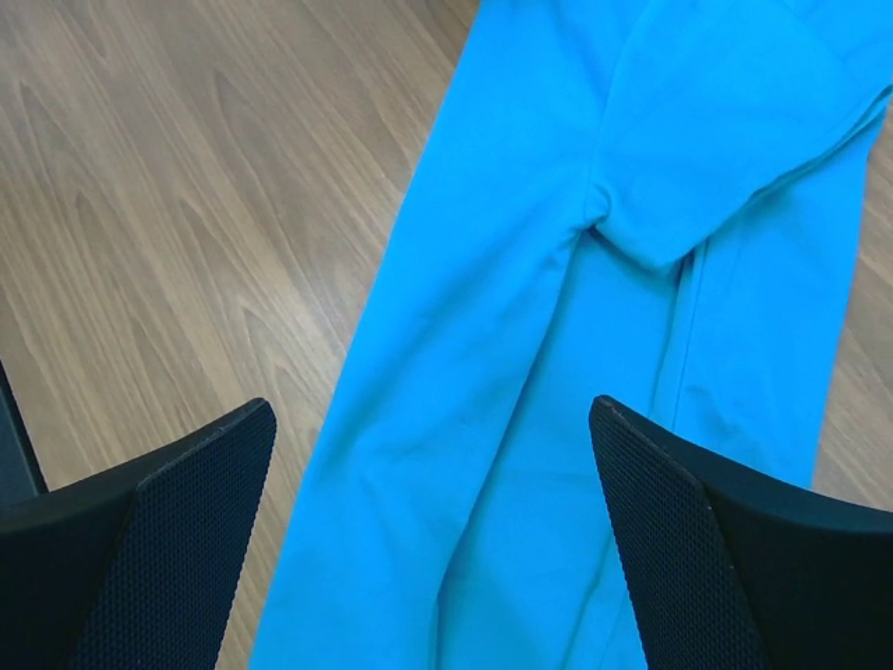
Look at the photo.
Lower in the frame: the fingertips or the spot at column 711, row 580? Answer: In the frame, the spot at column 711, row 580 appears lower than the fingertips.
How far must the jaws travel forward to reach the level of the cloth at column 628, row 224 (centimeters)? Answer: Close to 15.4 centimeters.
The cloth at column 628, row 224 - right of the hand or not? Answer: yes
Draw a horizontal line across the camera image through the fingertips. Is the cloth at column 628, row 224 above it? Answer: Yes.
